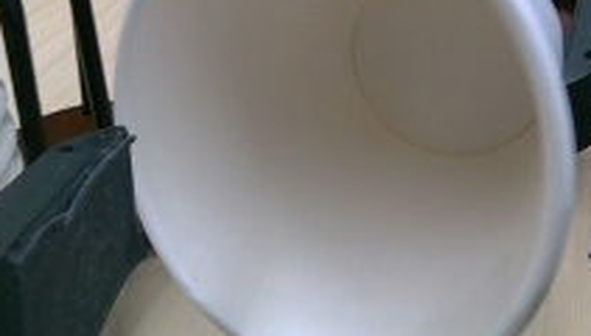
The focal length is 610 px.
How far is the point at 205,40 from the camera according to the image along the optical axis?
0.404 feet

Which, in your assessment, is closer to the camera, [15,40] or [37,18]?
[15,40]

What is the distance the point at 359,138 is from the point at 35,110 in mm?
95

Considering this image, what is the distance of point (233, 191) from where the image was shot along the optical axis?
0.137 meters

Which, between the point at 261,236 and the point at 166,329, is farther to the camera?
the point at 166,329

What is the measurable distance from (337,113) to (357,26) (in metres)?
0.022

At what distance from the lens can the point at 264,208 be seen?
0.141 m

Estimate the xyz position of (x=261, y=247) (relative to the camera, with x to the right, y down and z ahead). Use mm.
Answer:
(-7, 17, 136)

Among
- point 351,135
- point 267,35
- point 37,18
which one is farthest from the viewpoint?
point 37,18

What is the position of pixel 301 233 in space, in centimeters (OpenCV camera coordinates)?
(0.1, 1.5, 14.1)

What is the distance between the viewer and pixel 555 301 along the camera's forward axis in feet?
0.788

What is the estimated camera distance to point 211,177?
13.4 cm

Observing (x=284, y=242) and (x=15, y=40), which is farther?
(x=15, y=40)

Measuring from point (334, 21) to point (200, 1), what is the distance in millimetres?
39

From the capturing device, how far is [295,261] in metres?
0.137

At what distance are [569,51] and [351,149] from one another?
0.185 ft

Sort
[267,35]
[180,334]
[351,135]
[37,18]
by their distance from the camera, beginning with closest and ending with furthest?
[267,35] → [351,135] → [180,334] → [37,18]

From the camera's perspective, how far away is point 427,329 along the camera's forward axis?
0.115 meters

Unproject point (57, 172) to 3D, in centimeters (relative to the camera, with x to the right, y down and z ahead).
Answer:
(-3.1, 0.0, 8.0)

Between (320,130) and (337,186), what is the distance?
0.014 meters

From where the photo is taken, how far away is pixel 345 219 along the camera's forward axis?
0.475 ft

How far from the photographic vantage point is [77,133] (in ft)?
0.980
